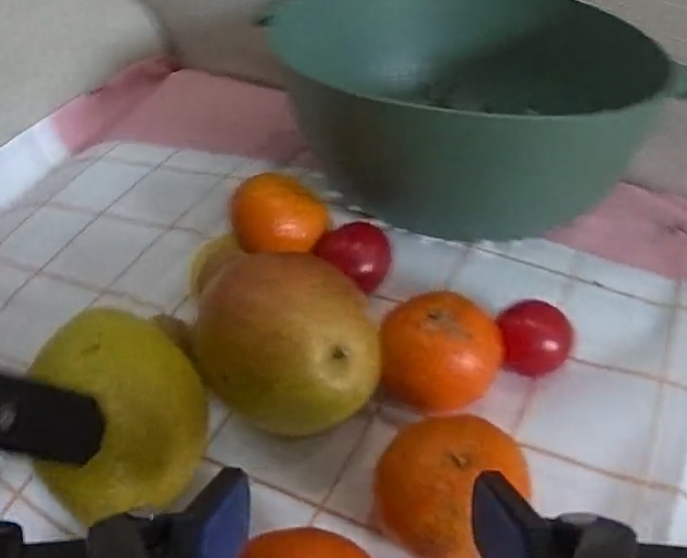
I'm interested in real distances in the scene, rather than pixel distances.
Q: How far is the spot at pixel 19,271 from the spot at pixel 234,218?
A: 126 millimetres
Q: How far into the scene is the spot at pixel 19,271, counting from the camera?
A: 334 millimetres
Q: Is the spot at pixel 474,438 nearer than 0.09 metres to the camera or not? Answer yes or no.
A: no
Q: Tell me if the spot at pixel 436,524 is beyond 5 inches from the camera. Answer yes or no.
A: yes
